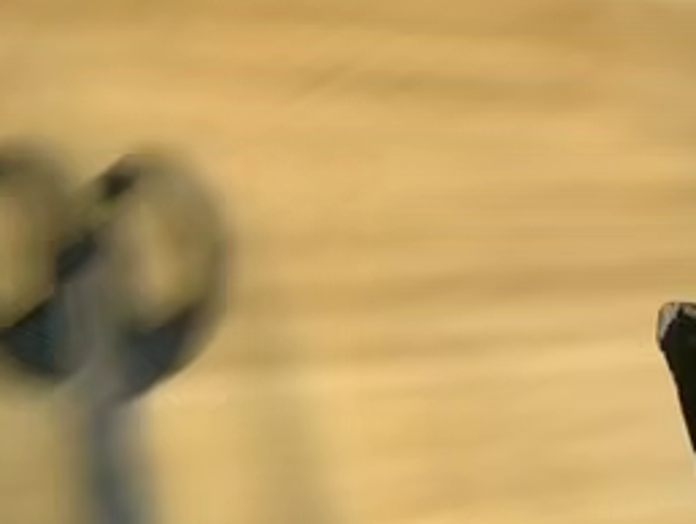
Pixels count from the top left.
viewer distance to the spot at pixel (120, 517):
21 centimetres
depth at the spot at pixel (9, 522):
20 centimetres
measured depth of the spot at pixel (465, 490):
25 centimetres
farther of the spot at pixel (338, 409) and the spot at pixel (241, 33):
the spot at pixel (241, 33)
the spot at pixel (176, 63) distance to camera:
27 centimetres
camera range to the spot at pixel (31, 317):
22 centimetres
